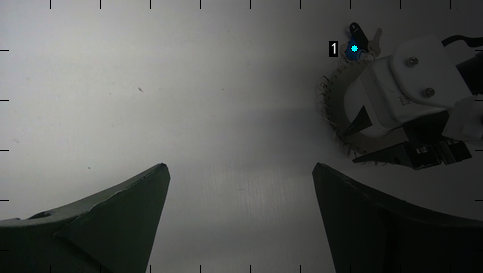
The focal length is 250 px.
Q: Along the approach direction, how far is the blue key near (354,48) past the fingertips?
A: 24.5 cm from the fingertips.
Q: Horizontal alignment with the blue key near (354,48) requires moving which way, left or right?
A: Right, that's it.
